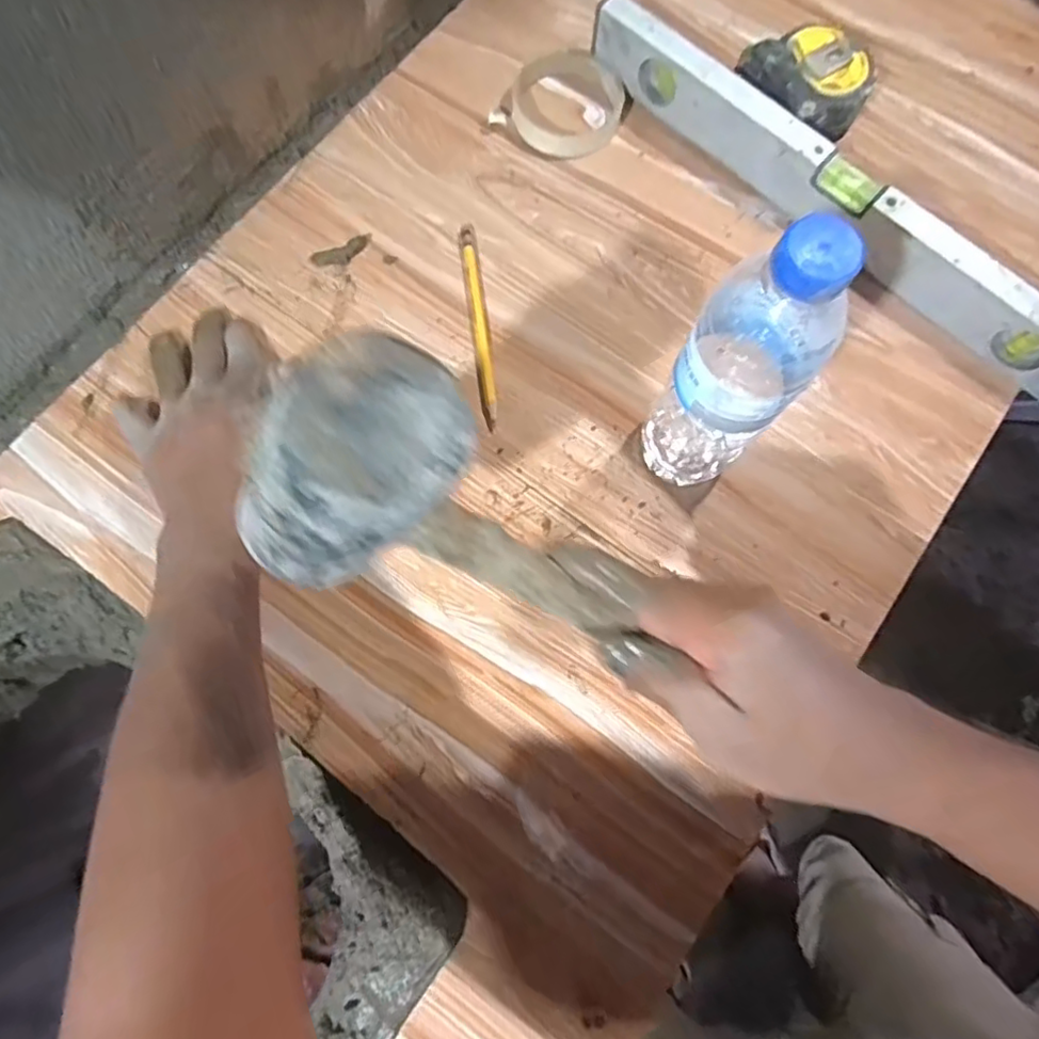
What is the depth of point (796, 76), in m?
0.481
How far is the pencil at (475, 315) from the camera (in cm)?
47.3
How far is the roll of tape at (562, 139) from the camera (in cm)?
51.2
